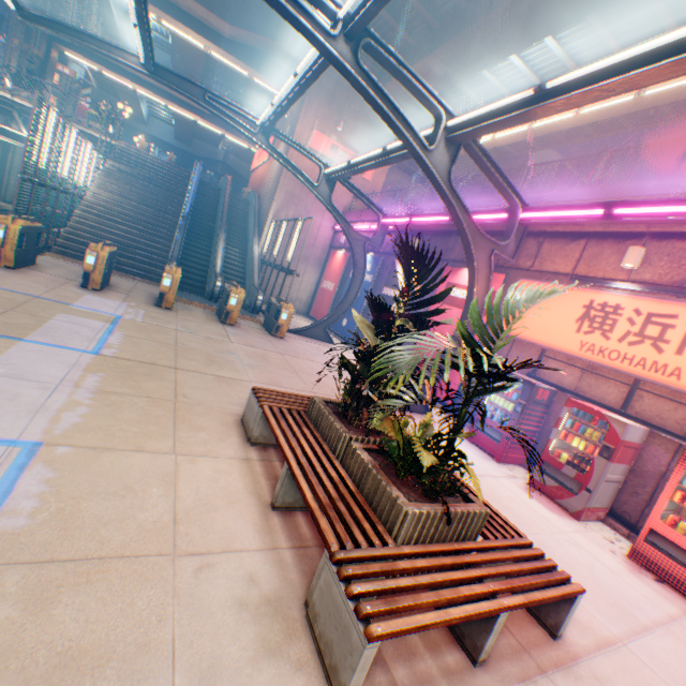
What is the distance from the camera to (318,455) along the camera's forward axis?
4.09 m

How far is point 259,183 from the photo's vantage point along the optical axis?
25750mm

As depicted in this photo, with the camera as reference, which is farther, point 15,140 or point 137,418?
point 15,140

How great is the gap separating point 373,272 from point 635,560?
13.4 metres

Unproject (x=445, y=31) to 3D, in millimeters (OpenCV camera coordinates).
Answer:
(4500, -13688, 15078)

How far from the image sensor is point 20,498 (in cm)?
287

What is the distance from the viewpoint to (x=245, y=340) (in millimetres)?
10883

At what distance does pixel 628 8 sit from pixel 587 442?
1596 centimetres

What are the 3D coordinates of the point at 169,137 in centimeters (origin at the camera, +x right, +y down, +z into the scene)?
(-2352, -2788, 4659)

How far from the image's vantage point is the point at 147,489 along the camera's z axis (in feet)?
11.4

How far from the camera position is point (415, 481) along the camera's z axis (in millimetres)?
3785

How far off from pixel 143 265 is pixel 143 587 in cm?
1573

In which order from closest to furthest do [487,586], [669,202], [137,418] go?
[487,586]
[137,418]
[669,202]

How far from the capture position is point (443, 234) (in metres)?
13.1

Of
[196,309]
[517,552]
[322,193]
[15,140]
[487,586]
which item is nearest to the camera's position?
[487,586]

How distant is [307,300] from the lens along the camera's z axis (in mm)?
22891

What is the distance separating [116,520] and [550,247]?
420 inches

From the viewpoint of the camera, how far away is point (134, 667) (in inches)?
81.4

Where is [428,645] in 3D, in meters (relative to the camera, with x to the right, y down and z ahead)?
(0.72, 2.54, 2.88)

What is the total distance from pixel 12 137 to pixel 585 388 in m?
31.5

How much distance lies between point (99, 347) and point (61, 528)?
451 cm

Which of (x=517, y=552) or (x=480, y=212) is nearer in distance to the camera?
(x=517, y=552)

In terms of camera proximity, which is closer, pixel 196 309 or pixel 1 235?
pixel 1 235
